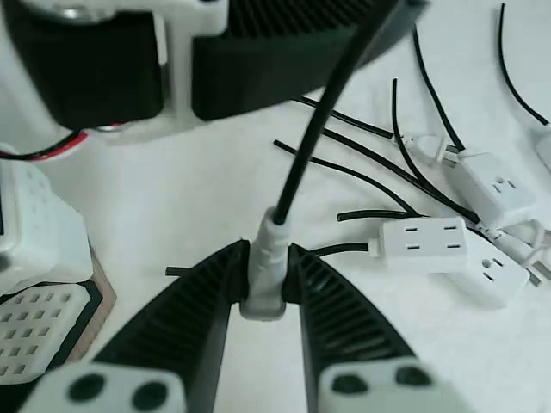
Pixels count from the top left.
What distance separates the plug at (263, 292) from the camera?
1. 12.3 cm 2. 5.9 cm
1
Which is farther away in this picture, the spot at (71, 166) or the spot at (267, 329)?
1. the spot at (71, 166) 2. the spot at (267, 329)
1
The spot at (81, 163) to the plug at (263, 292), how far?
1. 88.3 cm 2. 20.2 cm 3. 184.6 cm 4. 42.3 cm
2
Looking at this photo, what's the depth of the spot at (92, 151)?
1. 27.4 cm 2. 45.7 cm
1
Please compute the straight-line distance between the spot at (516, 333) and the spot at (267, 329).
1. 8.7 cm 2. 15.2 cm
2
